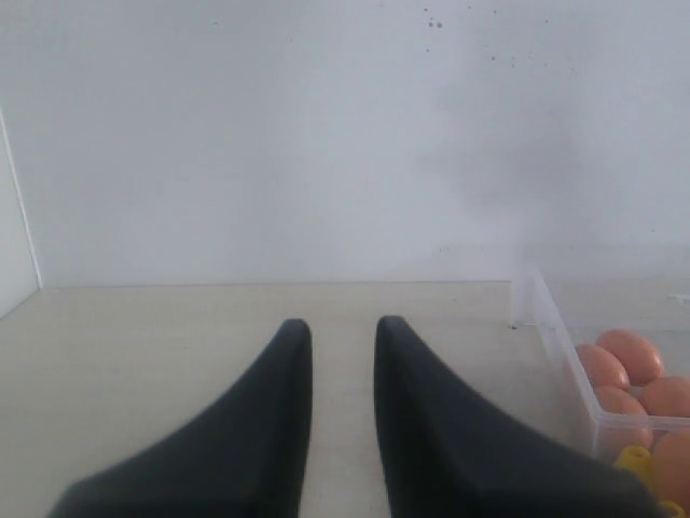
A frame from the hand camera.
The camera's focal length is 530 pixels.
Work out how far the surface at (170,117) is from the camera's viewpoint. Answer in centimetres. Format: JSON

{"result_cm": 62}

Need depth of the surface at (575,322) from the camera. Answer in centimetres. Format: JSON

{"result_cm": 59}

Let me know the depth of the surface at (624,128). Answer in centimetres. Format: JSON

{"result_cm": 62}

